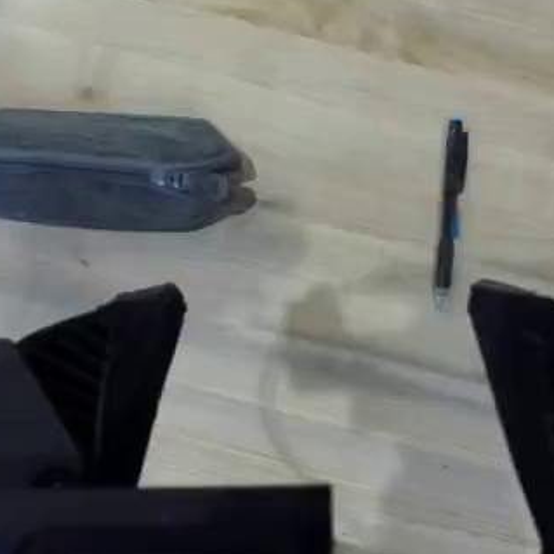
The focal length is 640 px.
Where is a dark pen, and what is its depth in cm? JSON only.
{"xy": [459, 136], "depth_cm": 47.9}
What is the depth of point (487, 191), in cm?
48.3
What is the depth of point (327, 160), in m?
0.48
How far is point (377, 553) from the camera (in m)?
0.48
